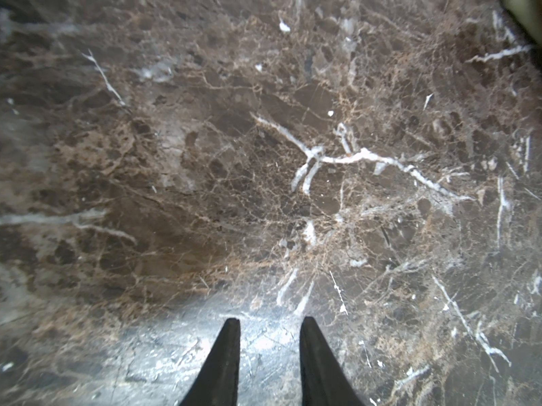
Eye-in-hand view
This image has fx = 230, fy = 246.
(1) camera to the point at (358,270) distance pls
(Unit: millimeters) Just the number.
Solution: 167
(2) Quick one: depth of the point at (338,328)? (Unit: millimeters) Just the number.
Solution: 161
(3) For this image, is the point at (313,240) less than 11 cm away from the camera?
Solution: No
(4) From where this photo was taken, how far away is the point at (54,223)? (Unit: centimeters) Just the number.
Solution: 9.9
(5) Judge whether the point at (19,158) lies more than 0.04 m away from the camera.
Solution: Yes
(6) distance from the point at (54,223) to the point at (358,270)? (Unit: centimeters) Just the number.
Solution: 17.7
